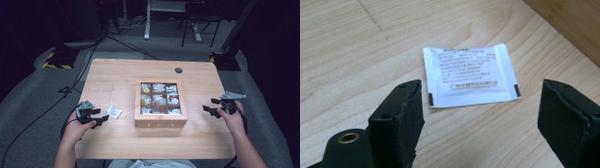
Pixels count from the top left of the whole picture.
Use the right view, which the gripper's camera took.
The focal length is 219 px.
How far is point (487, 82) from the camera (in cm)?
16.7
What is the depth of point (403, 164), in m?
0.08
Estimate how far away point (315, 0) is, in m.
0.18
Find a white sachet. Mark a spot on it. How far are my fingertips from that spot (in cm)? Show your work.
Where the fingertips would meet: at (486, 105), depth ≈ 11.2 cm
White sachet: at (470, 74), depth ≈ 16.8 cm
Ahead = object depth - fingertip depth = 16.8 - 11.2 = 5.6 cm
Right of the fingertips ≈ -0.7 cm
Down from the fingertips ≈ -2.3 cm
Straight-line distance = √(ahead² + right² + down²) = √(5.6² + (-0.7)² + (-2.3)²) = 6.1 cm
